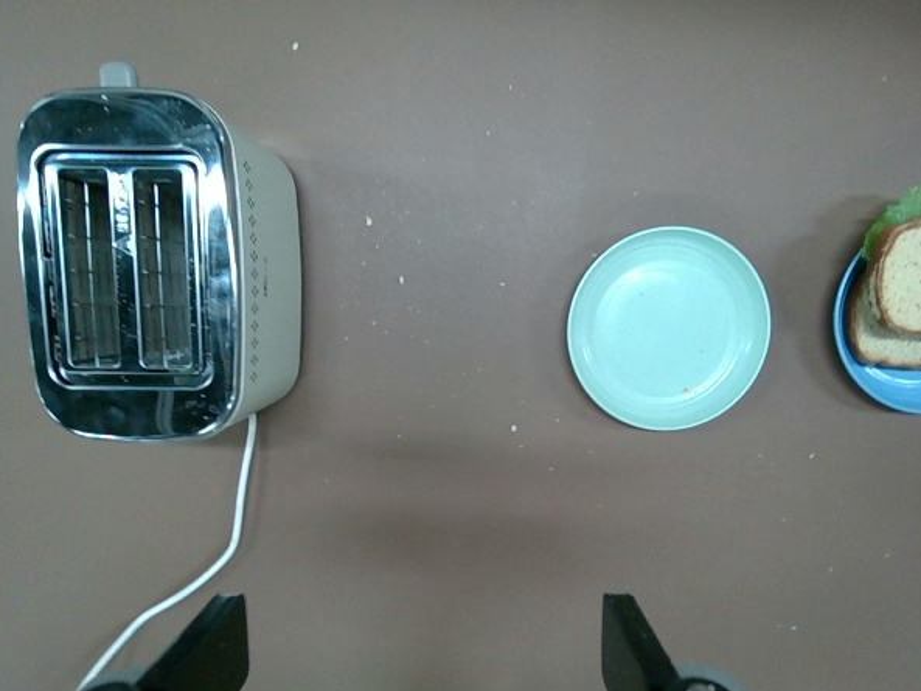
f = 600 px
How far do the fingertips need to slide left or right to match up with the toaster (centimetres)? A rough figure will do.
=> About 21 cm left.
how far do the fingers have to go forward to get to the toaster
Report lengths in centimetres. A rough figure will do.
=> That'd be 29 cm.
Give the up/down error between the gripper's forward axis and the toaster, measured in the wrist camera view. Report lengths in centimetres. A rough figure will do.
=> About 14 cm up.
